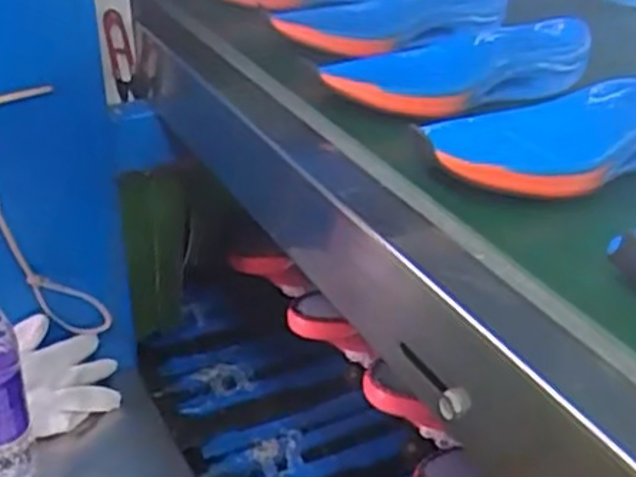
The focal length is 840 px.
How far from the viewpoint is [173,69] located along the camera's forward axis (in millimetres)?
779

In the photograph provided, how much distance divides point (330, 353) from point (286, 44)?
43.2 cm

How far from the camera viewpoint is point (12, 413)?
748mm

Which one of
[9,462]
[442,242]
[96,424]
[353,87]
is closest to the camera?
[442,242]

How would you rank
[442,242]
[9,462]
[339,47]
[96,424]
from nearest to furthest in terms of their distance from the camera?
[442,242], [339,47], [9,462], [96,424]

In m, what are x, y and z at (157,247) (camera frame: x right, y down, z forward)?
(-0.186, 0.011, 0.975)

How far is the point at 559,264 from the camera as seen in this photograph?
0.51 m

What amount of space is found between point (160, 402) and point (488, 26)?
53.5cm

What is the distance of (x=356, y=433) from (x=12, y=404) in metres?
0.36

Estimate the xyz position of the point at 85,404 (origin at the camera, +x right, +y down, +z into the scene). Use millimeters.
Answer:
(-242, 173, 868)

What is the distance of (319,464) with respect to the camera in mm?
882

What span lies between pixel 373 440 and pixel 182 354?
0.26m

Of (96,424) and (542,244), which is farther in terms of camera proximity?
(96,424)

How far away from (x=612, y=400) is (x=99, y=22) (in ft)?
1.99

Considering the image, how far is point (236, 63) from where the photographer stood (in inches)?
28.77

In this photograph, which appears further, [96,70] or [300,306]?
[300,306]

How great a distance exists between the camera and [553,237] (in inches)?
20.23

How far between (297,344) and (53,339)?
298mm

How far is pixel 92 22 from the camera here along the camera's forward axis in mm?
796

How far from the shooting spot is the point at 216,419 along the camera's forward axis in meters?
0.95

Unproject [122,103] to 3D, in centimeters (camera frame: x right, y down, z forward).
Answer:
(-19.5, -13.5, 83.6)

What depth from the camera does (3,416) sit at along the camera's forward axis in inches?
29.21

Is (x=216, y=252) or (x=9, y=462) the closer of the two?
(x=9, y=462)
